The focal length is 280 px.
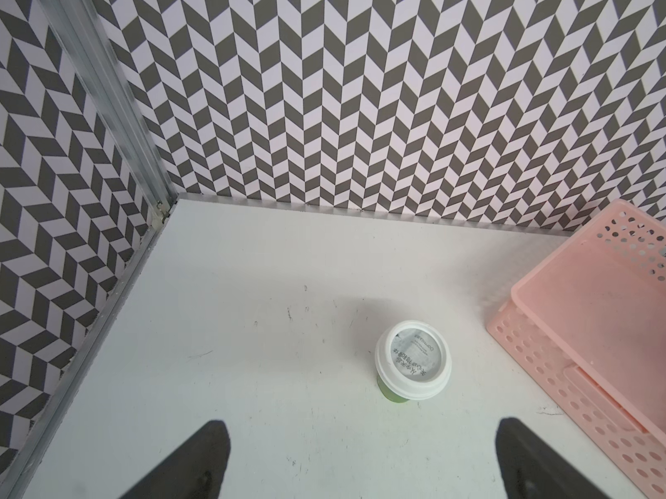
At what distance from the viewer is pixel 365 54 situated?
348mm

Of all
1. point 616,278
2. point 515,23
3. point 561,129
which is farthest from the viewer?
point 616,278

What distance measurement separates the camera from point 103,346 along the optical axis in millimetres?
322

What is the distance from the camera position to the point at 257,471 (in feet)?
0.83

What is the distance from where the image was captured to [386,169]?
1.492 ft

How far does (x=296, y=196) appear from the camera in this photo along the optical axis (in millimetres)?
496

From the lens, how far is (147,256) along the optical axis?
0.43 m

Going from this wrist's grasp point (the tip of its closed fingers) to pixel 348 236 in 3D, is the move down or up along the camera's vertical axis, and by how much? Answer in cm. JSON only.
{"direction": "up", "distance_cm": 7.3}

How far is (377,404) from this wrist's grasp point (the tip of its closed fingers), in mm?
235

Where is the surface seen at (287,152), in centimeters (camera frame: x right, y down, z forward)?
(-6.7, -13.8, 44.2)

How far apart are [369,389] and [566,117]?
1.423ft

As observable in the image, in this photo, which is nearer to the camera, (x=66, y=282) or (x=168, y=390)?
(x=168, y=390)

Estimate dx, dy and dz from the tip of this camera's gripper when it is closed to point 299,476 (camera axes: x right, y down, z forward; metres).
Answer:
(-0.036, 0.145, 0.162)

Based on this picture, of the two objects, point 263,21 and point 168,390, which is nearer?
point 168,390

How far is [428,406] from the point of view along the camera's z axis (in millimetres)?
300

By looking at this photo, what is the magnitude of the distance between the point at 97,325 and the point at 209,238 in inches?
6.85

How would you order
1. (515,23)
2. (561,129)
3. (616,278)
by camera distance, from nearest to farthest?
(515,23)
(561,129)
(616,278)

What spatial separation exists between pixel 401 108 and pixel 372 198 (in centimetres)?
14.4

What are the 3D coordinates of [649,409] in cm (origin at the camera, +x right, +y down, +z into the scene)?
(38.7, 18.3, 31.1)

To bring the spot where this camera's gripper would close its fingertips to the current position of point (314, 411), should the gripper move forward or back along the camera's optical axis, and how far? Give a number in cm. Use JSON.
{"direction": "forward", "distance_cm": 19.7}

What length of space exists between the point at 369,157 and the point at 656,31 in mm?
347

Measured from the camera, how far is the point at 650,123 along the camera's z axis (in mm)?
380

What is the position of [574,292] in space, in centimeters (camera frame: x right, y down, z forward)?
(38.2, 6.3, 42.2)

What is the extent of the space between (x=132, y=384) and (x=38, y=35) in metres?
0.34

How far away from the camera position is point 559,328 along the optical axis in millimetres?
376

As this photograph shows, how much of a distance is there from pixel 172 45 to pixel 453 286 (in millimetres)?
468

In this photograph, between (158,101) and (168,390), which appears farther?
(158,101)
